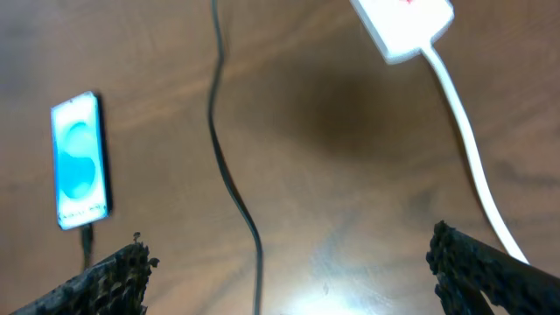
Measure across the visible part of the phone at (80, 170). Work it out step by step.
Actual size ≈ 15.9 cm
Edges: (74, 97), (85, 223)
Size in pixels = √((85 - 74)² + (223 - 97)²) = 126 px
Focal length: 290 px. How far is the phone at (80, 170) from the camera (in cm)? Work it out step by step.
Depth = focal length · actual size / size in pixels = 290 · 15.9 / 126 = 36.6 cm
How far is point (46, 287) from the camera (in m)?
0.33
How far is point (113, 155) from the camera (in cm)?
33.5
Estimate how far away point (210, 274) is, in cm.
28.0
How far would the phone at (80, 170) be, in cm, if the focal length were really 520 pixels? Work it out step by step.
Depth = focal length · actual size / size in pixels = 520 · 15.9 / 126 = 65.6 cm
